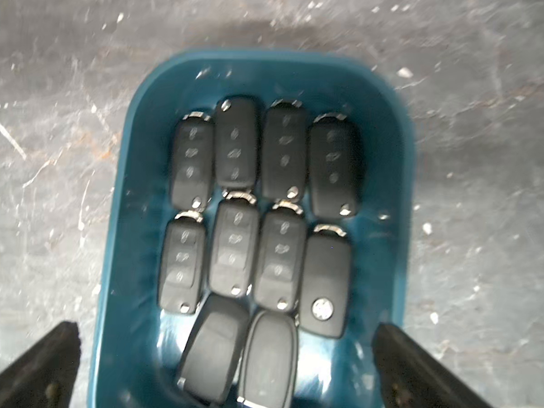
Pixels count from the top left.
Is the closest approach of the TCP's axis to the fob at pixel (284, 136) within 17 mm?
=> No
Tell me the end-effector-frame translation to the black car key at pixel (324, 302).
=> Right 62 mm; down 82 mm; forward 82 mm
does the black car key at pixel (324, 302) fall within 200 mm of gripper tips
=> Yes
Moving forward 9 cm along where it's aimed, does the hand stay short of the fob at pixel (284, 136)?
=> Yes
